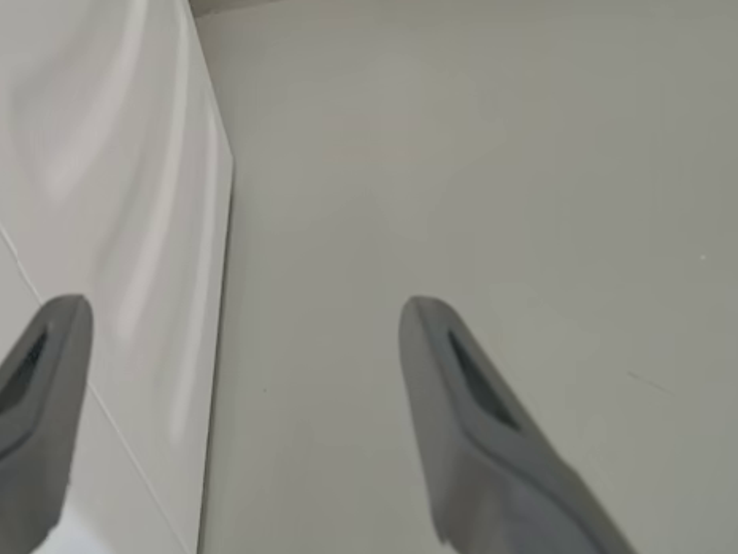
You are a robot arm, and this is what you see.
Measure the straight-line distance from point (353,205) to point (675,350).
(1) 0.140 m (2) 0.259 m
(2)
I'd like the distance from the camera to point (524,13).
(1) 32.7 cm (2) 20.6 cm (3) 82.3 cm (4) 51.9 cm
(3)
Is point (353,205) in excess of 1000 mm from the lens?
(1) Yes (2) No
(2)
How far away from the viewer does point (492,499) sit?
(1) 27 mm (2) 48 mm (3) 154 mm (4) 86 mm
(4)
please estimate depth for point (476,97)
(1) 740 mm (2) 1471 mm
(1)
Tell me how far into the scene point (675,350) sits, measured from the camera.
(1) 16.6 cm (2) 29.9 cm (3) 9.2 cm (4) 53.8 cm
(4)
